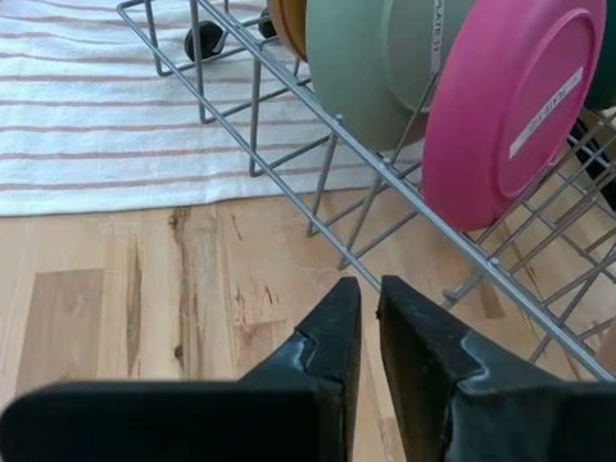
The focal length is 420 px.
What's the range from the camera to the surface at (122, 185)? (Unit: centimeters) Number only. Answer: 35.2
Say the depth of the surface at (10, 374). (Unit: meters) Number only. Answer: 0.268
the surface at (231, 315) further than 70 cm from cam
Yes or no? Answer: No
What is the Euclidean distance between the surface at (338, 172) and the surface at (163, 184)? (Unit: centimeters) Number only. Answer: 15.5
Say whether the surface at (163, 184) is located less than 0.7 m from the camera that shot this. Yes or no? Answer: Yes
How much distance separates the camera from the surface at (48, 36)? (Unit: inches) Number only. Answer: 17.1
